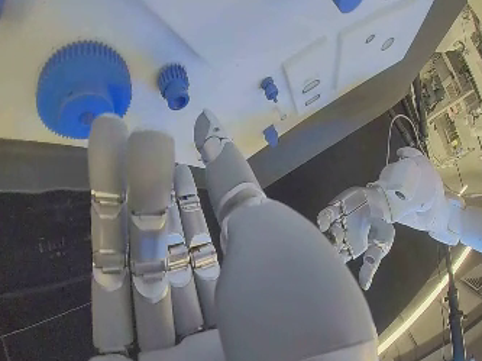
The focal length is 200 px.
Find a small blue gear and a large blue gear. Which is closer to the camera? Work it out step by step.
Small blue gear: at (172, 81), depth ≈ 11.6 cm
Large blue gear: at (84, 84), depth ≈ 7.5 cm
Comparison: 7.5 < 11.6
Closer: large blue gear
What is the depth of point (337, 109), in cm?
34.7
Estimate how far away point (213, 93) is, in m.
0.17
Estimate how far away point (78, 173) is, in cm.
16.3
